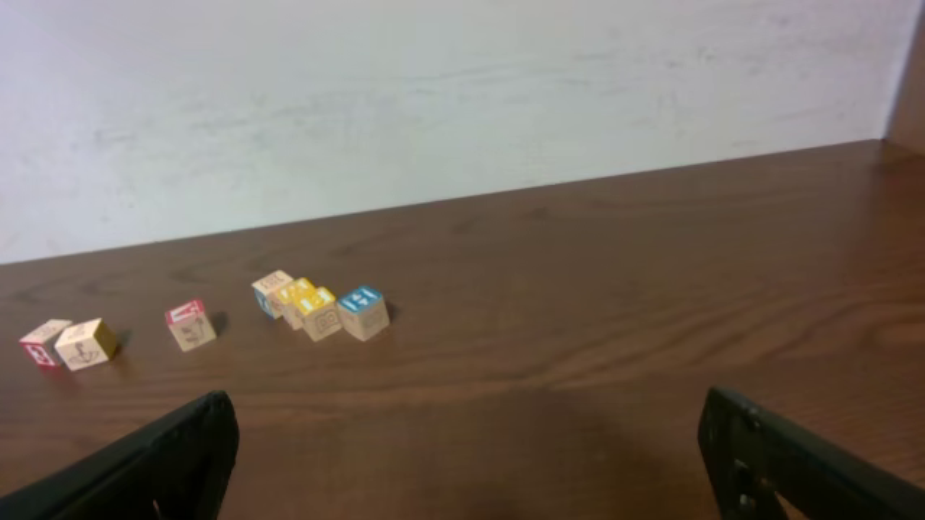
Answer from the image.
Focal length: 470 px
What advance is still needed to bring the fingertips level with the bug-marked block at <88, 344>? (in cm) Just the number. 26.0
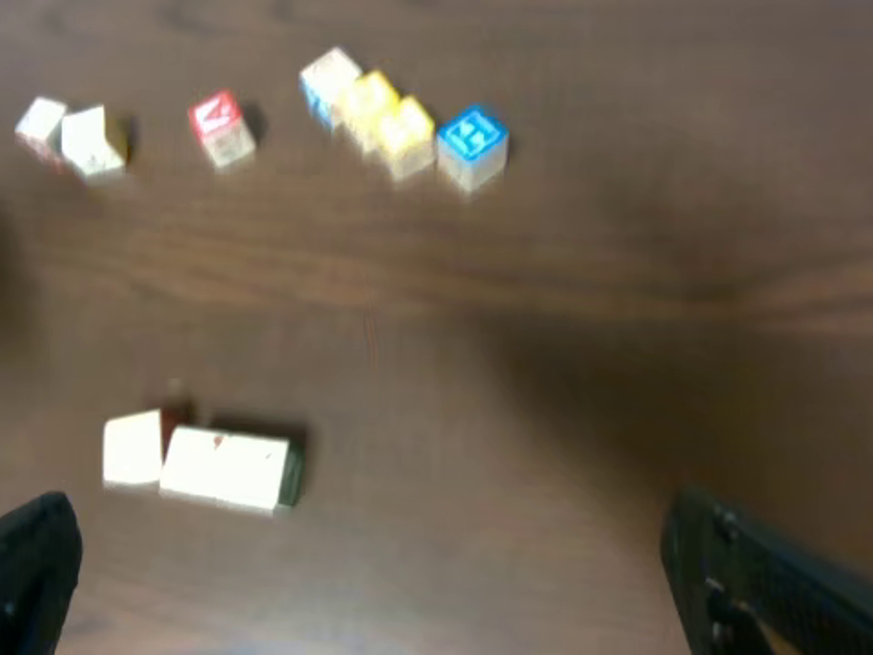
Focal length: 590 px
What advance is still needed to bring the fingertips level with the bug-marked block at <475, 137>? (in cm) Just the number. 27.5
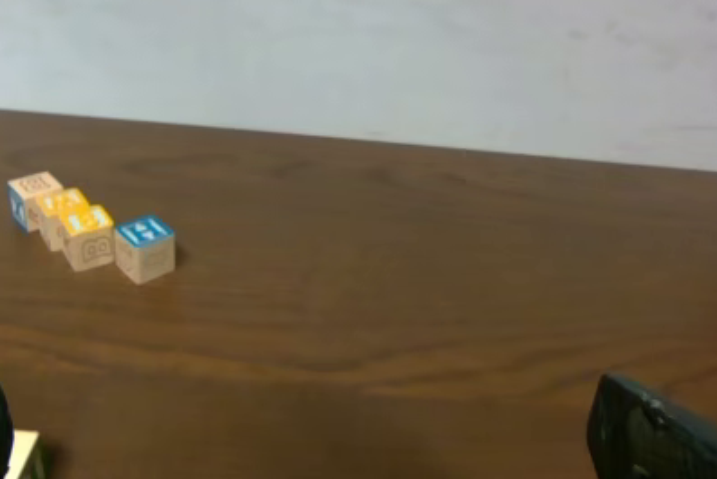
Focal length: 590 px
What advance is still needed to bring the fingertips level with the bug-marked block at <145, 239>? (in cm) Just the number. 26.3
